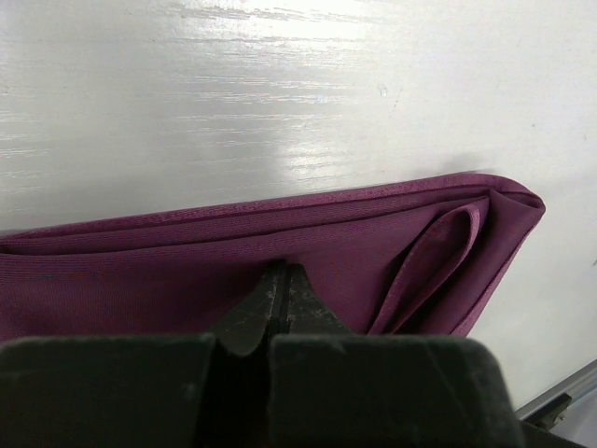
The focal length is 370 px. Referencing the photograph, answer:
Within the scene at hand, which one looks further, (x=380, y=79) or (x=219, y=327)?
(x=380, y=79)

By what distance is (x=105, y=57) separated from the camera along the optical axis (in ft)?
0.302

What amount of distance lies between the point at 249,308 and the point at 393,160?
0.311ft

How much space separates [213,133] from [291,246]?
5.0cm

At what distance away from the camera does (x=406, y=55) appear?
0.135 m

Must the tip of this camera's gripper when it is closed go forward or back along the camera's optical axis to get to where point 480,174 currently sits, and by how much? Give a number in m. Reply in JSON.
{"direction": "forward", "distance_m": 0.032}

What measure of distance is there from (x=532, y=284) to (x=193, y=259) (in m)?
0.283

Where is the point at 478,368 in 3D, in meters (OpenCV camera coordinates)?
(0.016, 0.013, 0.033)

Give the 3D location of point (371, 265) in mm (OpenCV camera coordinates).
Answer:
(33, 17, 168)

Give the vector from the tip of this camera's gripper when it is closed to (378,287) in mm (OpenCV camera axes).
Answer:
(44, 12, 29)

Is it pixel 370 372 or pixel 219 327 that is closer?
pixel 370 372

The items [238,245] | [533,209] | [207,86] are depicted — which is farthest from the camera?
[533,209]

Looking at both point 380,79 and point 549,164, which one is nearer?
point 380,79

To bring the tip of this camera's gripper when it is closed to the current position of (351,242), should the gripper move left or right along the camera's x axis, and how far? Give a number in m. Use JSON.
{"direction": "right", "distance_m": 0.027}

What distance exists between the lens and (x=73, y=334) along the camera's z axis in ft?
0.384

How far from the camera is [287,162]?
0.132 meters

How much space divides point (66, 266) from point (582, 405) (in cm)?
77.4

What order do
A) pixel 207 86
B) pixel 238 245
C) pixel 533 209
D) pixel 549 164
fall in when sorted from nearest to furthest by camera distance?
pixel 207 86 < pixel 238 245 < pixel 533 209 < pixel 549 164

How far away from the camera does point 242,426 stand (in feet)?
0.192

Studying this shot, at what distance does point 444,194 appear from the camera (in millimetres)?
171

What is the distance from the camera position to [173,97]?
4.09 inches

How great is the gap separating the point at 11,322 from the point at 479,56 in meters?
0.196

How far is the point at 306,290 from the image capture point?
0.358 feet

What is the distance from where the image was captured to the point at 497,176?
18.5cm

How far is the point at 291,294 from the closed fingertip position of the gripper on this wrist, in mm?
44

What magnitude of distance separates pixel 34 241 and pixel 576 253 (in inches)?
14.73

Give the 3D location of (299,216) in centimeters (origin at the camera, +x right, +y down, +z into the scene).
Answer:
(0.0, -0.5, 14.0)
